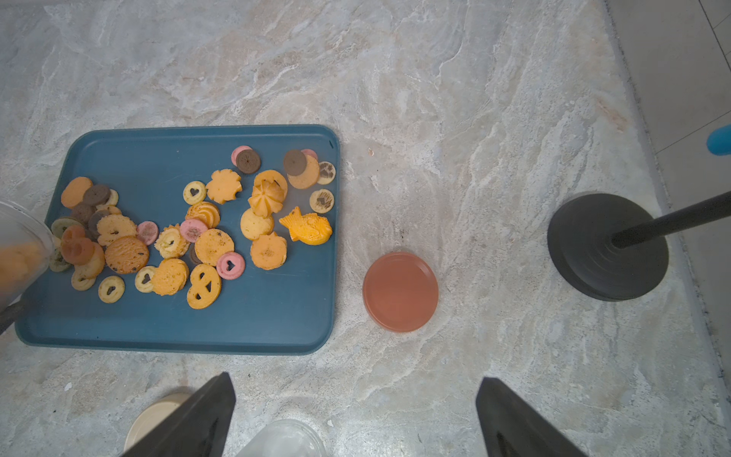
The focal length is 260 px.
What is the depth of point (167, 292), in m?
0.294
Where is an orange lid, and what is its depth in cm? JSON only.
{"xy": [400, 292], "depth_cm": 28.2}
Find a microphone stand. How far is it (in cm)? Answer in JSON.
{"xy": [607, 246], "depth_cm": 27.9}
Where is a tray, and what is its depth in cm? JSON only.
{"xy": [256, 324], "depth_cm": 29.7}
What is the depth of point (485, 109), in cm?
35.0
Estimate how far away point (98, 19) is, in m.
0.435
